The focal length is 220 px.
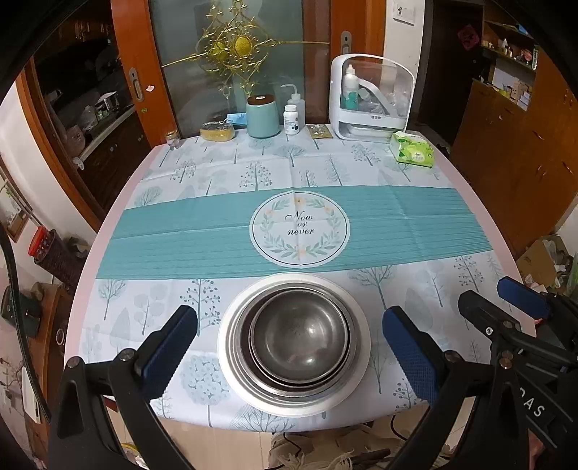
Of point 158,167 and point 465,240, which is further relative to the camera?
point 158,167

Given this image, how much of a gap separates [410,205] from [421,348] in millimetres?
495

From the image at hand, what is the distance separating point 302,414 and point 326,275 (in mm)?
232

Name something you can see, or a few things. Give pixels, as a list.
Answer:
- gold ornament [235, 43]

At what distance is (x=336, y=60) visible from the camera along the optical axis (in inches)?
18.85

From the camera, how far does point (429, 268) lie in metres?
0.374

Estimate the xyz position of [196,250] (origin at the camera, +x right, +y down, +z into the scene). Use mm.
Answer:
(-183, 11, 422)

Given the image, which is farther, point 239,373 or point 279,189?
point 279,189

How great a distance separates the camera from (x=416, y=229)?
43.4 cm

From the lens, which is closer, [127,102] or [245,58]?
[245,58]

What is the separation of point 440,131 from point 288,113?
2912 millimetres

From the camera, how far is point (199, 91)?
0.633m

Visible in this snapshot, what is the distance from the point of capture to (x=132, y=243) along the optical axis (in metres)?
0.440

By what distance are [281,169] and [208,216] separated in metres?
0.233

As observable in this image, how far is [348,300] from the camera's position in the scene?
0.331 metres

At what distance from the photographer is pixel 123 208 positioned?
1.713 ft

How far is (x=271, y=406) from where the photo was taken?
0.243m

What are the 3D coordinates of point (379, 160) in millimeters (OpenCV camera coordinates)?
(274, -252, 591)
